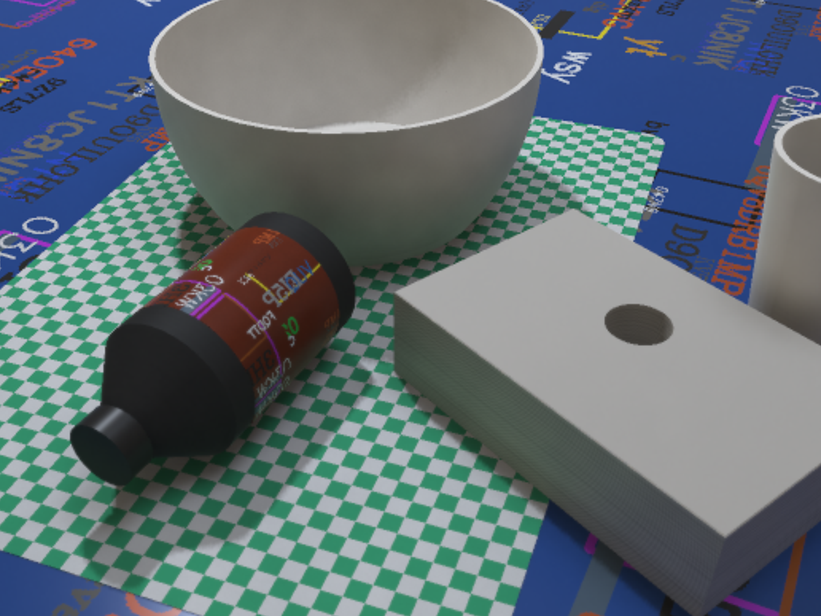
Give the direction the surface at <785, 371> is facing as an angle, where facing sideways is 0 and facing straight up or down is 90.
approx. 90 deg
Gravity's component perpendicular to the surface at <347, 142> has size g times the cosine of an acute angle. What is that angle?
approx. 90 deg
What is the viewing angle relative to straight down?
approx. 53 deg
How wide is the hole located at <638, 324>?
approx. 2.9 centimetres
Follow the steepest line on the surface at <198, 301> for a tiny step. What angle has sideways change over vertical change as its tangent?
approx. 84 deg
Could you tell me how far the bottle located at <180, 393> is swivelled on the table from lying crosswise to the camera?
approx. 62 deg
